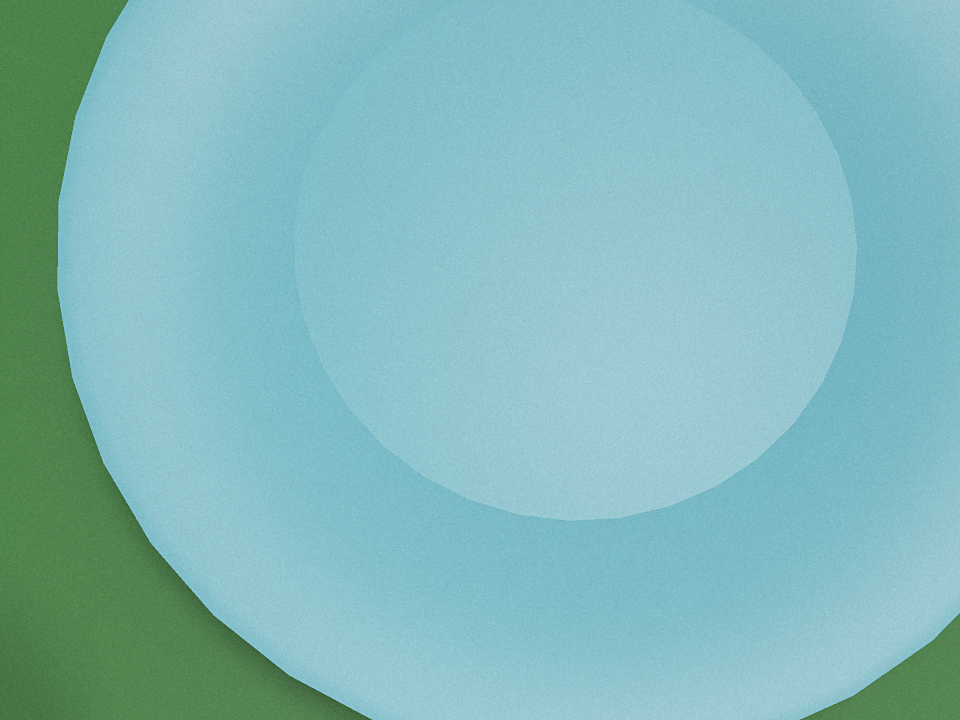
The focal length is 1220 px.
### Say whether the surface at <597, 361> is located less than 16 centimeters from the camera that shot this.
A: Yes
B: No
B

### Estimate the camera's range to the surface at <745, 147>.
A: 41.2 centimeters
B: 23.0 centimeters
B

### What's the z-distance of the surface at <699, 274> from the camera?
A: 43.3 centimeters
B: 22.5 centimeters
B

